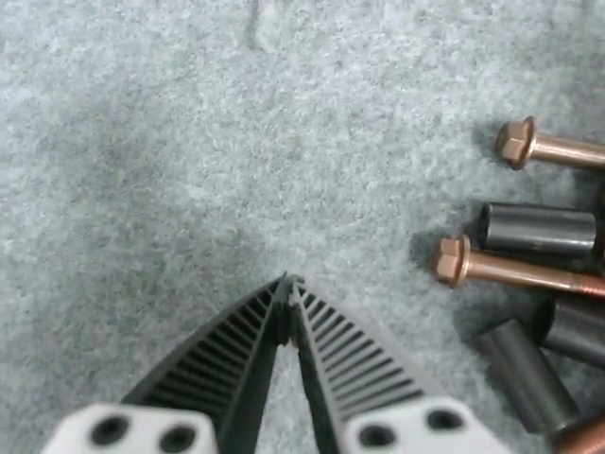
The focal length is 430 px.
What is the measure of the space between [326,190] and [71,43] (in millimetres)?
167

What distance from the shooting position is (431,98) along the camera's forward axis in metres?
0.189

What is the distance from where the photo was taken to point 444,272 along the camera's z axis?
0.512 ft

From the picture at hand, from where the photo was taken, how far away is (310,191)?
0.185m

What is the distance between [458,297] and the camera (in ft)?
0.535

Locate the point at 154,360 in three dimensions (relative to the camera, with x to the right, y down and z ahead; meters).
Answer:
(-0.060, 0.053, 0.173)

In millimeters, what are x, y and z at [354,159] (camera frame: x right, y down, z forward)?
(23, -30, 186)

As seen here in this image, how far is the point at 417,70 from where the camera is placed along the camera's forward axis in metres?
0.195

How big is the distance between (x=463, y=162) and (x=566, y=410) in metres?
0.097

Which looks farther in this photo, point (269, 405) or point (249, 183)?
point (249, 183)

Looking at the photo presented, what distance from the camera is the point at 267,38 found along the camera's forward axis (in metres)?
0.213

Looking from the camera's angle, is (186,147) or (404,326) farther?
(186,147)

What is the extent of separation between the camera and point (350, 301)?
0.552ft

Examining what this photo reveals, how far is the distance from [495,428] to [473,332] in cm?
3.3

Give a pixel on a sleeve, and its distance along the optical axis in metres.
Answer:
[539,229], 0.150 metres

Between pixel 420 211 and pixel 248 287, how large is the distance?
3.05 inches

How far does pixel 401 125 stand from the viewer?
0.188 metres
